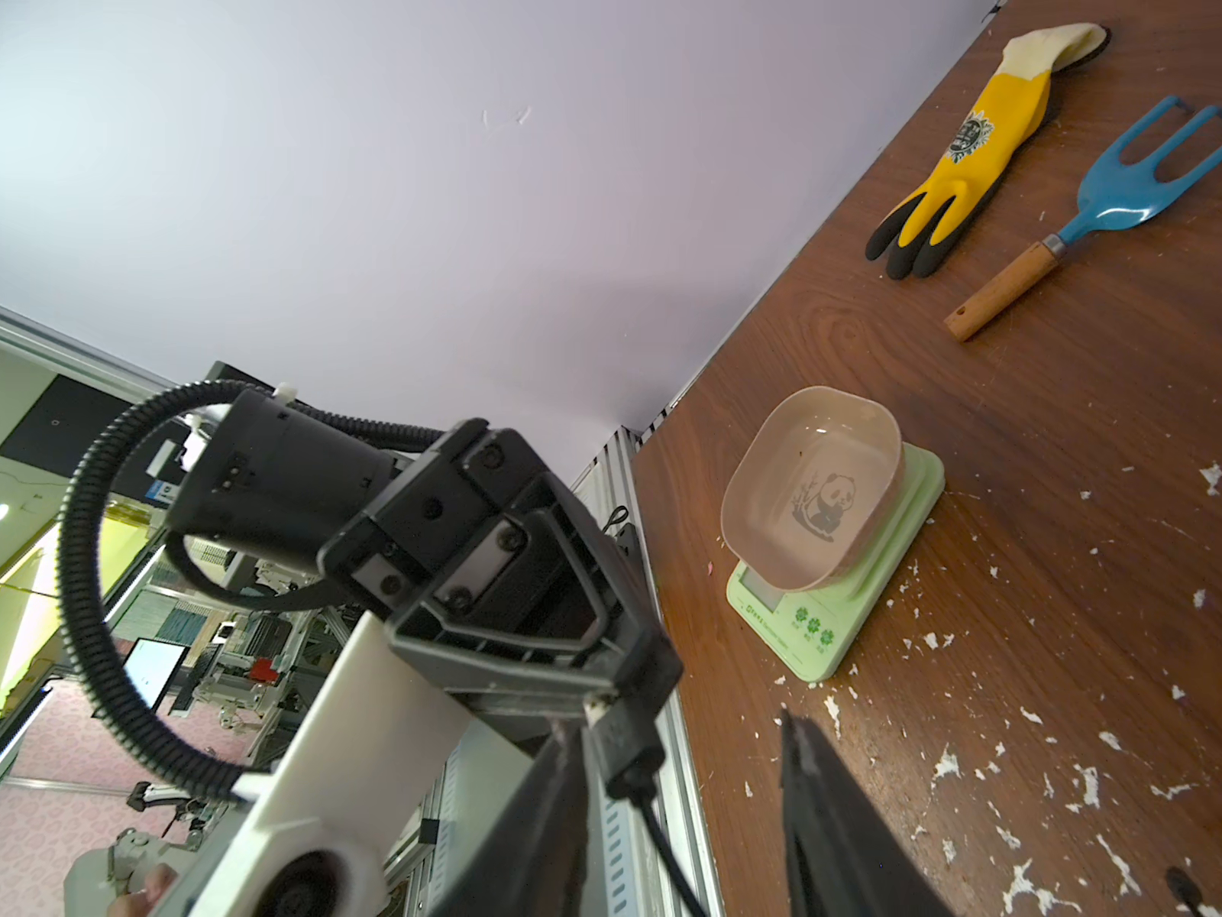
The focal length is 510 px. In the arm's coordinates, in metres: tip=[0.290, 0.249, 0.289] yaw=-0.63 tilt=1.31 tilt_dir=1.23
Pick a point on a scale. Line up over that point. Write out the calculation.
Scale: pixel (806, 625)
Where the gripper would land: (1099, 873)
Error right in the image ≈ -0.117 m
Error up in the image ≈ 0.146 m
Image right, in the arm's axes = (cos(yaw), sin(yaw)) = (cos(-0.63), sin(-0.63)) = (0.808, -0.589)
Image up, in the arm's axes = (-sin(yaw), cos(yaw)) = (0.589, 0.808)
Move = error right × image right + error up × image up = -0.117 × (0.808, -0.589) + 0.146 × (0.589, 0.808) = (-0.009, 0.187) m
New position = tip + move = (0.290, 0.249) + (-0.009, 0.187) = (0.281, 0.436) m
Distance to move = √((-0.009)² + 0.187²) = 0.187 m
Lined up before moving (within 0.02 m)? 0.187 ≥ 0.02, so no
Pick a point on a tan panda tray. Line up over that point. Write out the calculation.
Tan panda tray: pixel (811, 494)
Where the gripper would land: (1099, 873)
Error right in the image ≈ -0.082 m
Error up in the image ≈ 0.233 m
Image right, in the arm's axes = (cos(yaw), sin(yaw)) = (cos(-0.63), sin(-0.63)) = (0.808, -0.589)
Image up, in the arm's axes = (-sin(yaw), cos(yaw)) = (0.589, 0.808)
Move = error right × image right + error up × image up = -0.082 × (0.808, -0.589) + 0.233 × (0.589, 0.808) = (0.071, 0.237) m
New position = tip + move = (0.290, 0.249) + (0.071, 0.237) = (0.361, 0.486) m
Distance to move = √(0.071² + 0.237²) = 0.247 m
Lined up before moving (within 0.02 m)? 0.247 ≥ 0.02, so no
